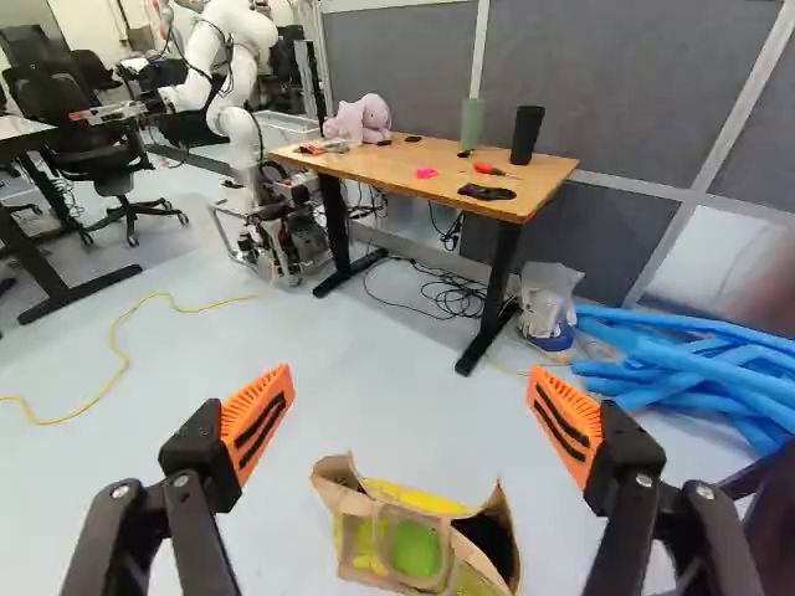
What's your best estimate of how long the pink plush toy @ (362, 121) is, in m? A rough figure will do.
0.26 m
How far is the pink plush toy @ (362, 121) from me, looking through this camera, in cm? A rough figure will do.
112 cm
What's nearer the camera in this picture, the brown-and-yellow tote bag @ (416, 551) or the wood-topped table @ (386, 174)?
the brown-and-yellow tote bag
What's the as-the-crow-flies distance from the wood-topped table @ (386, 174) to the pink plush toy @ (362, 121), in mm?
345 mm
